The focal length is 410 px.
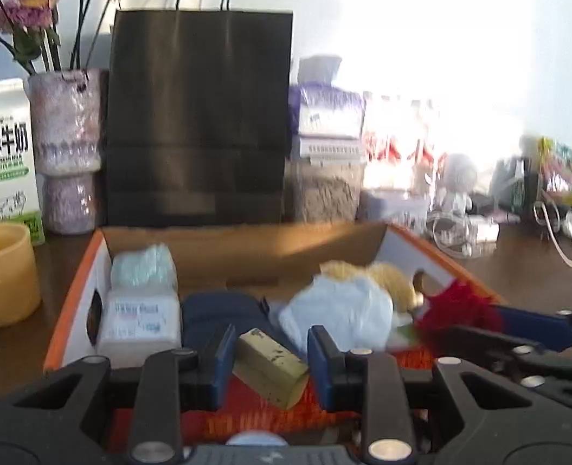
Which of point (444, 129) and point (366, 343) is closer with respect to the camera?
point (366, 343)

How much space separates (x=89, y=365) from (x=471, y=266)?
1.794 ft

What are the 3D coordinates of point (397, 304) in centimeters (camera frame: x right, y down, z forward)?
(10.3, 6.6, 36.1)

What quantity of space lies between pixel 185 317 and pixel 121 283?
74mm

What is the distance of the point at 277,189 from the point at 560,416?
0.532 metres

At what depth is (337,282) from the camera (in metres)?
0.336

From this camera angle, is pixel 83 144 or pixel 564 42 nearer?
pixel 83 144

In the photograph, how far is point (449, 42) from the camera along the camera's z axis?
67.2 centimetres

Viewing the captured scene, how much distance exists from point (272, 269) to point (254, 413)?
0.232 m

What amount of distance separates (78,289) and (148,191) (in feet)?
0.969

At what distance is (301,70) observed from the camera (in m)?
0.620

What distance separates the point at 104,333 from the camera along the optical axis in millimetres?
268

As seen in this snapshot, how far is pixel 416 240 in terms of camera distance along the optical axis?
413mm

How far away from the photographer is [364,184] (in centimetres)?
67.9

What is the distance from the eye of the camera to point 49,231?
1.773ft

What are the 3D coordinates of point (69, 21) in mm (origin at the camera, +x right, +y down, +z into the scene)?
(-331, -327, 498)

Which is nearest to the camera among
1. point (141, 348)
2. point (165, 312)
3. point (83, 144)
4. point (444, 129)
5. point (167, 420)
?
point (167, 420)

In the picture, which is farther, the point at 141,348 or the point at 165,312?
the point at 165,312

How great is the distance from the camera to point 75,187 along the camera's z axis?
1.718 feet

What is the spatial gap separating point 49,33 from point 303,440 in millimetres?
534

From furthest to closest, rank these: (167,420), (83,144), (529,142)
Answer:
(529,142)
(83,144)
(167,420)

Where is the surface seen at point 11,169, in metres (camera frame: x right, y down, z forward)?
(-0.359, -0.084, 0.438)

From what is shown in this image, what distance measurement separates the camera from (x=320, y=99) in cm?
52.6
